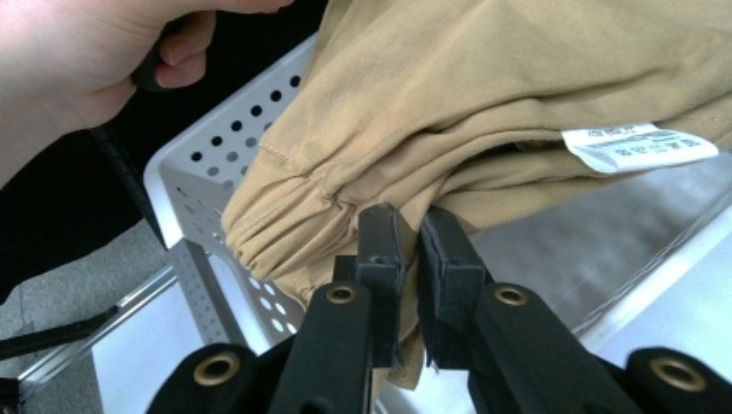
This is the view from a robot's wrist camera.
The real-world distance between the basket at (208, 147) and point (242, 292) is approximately 9.0 cm.
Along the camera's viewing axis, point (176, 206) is 19.6 cm out.
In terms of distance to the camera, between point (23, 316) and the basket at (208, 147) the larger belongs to point (23, 316).
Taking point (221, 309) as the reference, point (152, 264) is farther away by 96.5 cm.
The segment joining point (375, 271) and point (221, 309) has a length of 11.1 cm.
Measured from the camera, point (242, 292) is 19.3 cm away.
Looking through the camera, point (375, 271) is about 7.7 cm away.
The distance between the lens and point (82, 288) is 117.0 cm.
